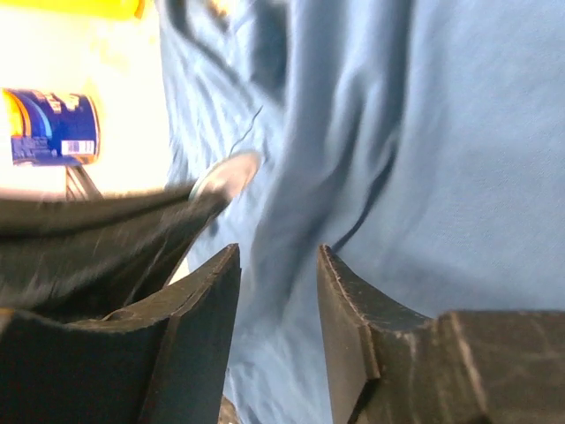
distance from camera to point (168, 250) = 181 mm
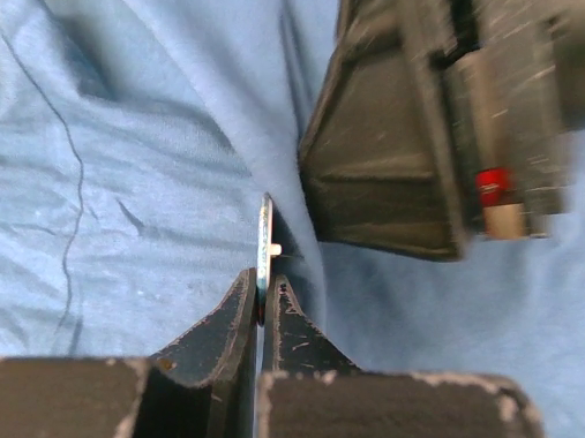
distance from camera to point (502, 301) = 204 mm
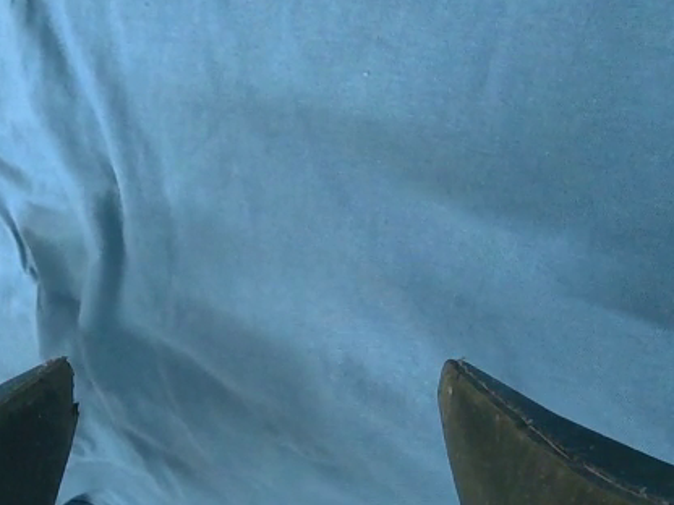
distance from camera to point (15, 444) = 109 mm
